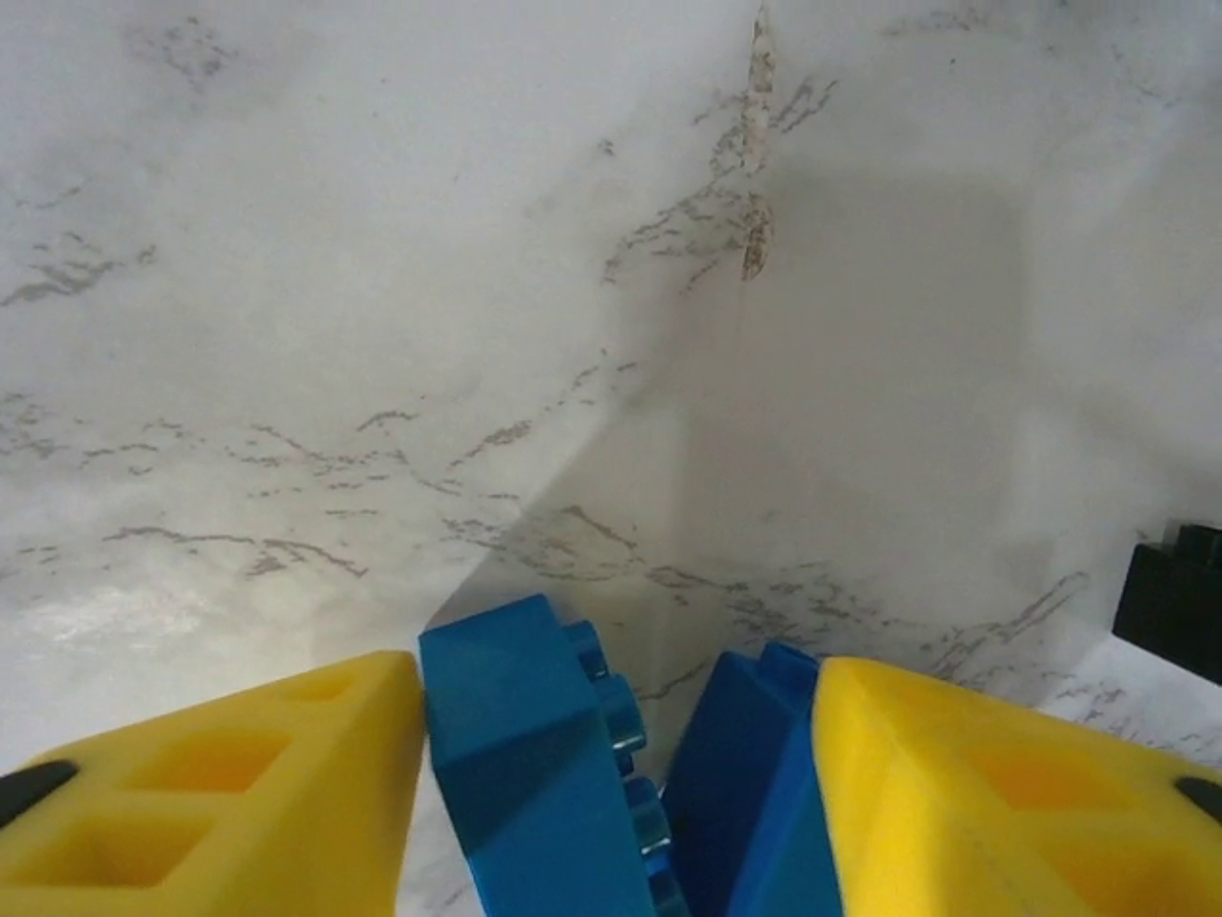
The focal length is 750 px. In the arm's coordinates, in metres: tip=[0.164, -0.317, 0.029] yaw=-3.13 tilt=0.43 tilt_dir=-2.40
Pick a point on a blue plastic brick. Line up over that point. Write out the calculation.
Blue plastic brick: at (537, 730)
Going straight down, the gripper lands at: (615, 688)
Gap right in the picture ≈ -0.012 m
Gap up in the picture ≈ 0.002 m
Picture right, in the arm's axes = (cos(yaw), sin(yaw)) = (cos(-3.13), sin(-3.13)) = (-1.000, -0.012)
Picture up, in the arm's axes = (-sin(yaw), cos(yaw)) = (0.012, -1.000)
Move = gap right × picture right + gap up × picture up = -0.012 × (-1.000, -0.012) + 0.002 × (0.012, -1.000) = (0.012, -0.002) m
New position = tip + move = (0.164, -0.317) + (0.012, -0.002) = (0.176, -0.319) m
Length of the move = √(0.012² + (-0.002)²) = 0.012 m
Already lined up (within 0.02 m)? 0.012 < 0.02, so yes
